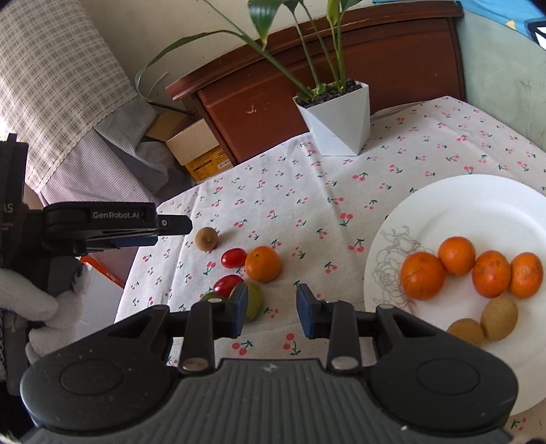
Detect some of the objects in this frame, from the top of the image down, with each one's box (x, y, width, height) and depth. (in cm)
- brown wooden headboard: [166, 0, 299, 164], 27.4 cm
- green potted plant: [135, 0, 235, 156], 26.8 cm
- white plant pot: [294, 82, 77, 74], 27.9 cm
- cardboard box: [166, 120, 66, 61], 51.5 cm
- brown kiwi fruit: [195, 227, 23, 24], 28.0 cm
- red cherry tomato: [221, 248, 26, 20], 24.9 cm
- red cherry tomato: [213, 275, 31, 23], 22.1 cm
- green round fruit: [245, 282, 18, 40], 19.9 cm
- brown kiwi fruit: [447, 318, 38, 29], 10.2 cm

